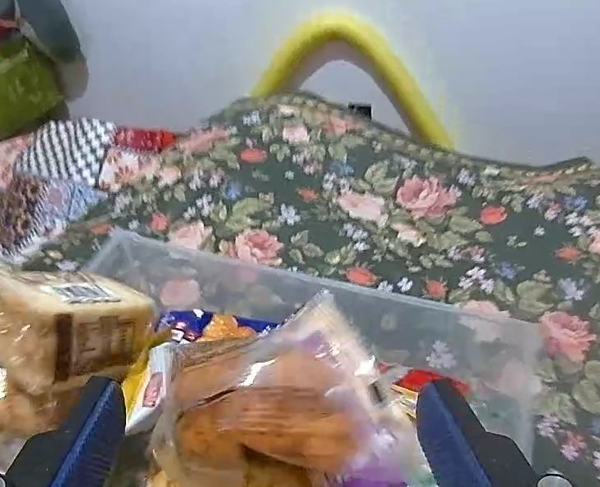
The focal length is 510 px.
What's nearer the camera in this picture, the spot at <469, 41> or the spot at <197, 165>?
spot at <197, 165>
How far does the spot at <348, 206> lie from the point of view of this shot, in centimetres? Number only.
49.2
How far off is the spot at <251, 306> from the spot at <348, 206>, in centimetres? Number only.
22.5
Calculate the distance from the spot at <95, 303> to the spot at <197, 165>. I need it in centimetres. Number only.
32.5
Looking from the camera, how much further away is the spot at <251, 306> than the spot at <95, 303>, in centimetres? Number only.
7.9
